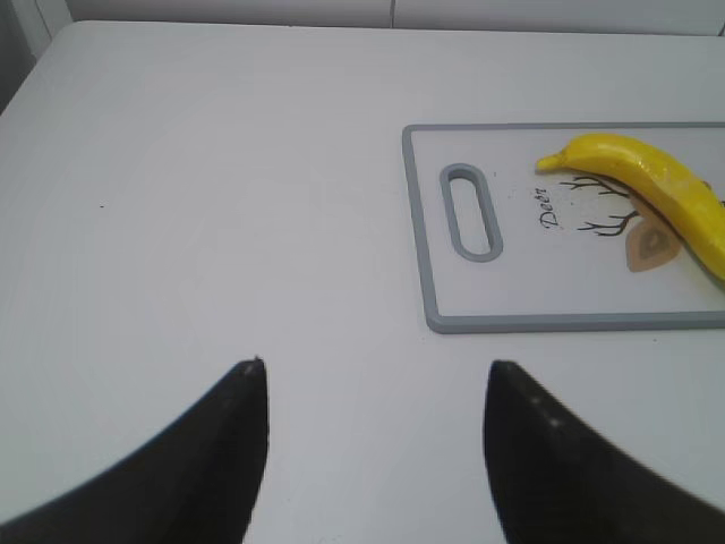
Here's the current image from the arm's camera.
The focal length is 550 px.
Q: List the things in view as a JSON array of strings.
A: ["yellow banana", "white cutting board with grey edge and deer picture", "white table surface", "two black gripper fingers"]
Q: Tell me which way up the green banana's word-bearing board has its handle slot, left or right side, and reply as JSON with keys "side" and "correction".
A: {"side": "left", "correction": "The banana is yellow, not green."}
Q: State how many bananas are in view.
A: Just one banana.
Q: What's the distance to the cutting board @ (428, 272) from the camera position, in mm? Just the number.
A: 416
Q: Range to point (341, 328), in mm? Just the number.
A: 390
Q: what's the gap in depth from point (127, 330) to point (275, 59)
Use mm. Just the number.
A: 219
